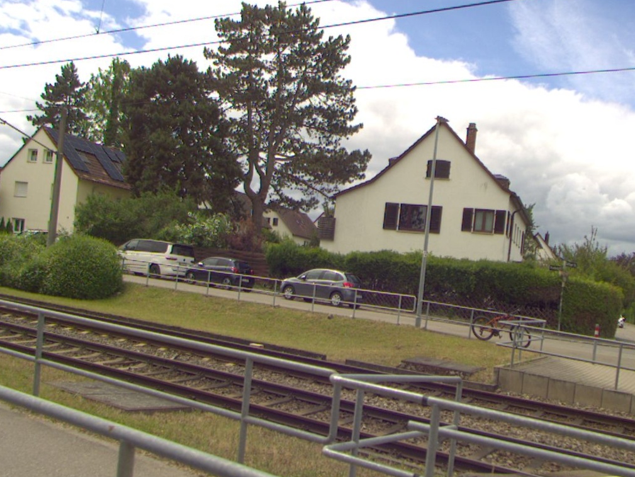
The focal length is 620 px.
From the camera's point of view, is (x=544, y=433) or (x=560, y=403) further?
(x=560, y=403)

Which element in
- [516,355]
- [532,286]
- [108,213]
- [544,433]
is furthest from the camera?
[108,213]

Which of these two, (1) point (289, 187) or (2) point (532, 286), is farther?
(1) point (289, 187)

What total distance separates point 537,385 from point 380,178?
80.3 feet

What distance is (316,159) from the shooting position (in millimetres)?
47559

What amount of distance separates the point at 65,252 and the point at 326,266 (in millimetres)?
11603

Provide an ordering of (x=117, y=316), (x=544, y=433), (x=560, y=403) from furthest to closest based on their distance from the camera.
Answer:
(x=117, y=316)
(x=560, y=403)
(x=544, y=433)

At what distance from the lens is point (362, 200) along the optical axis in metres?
35.8

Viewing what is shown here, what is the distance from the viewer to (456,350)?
15.3 m

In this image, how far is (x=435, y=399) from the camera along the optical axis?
400 inches

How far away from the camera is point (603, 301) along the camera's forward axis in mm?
24481

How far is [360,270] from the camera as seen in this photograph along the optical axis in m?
28.7

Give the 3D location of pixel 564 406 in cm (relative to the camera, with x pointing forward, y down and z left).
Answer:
(1114, 301, -463)

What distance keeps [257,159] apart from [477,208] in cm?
2242

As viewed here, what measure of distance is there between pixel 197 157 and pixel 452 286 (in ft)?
89.0

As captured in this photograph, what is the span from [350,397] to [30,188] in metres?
49.9

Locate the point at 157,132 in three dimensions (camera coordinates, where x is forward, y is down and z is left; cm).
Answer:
(4662, -728, 1145)

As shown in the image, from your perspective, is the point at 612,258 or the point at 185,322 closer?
the point at 185,322

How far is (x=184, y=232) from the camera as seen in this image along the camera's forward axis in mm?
36119

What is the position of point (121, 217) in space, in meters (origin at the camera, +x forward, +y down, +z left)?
(38.39, -1.16, 11.71)

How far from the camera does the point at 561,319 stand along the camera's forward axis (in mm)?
24238

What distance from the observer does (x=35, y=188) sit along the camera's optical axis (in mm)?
53114

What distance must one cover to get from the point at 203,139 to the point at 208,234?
14.9m
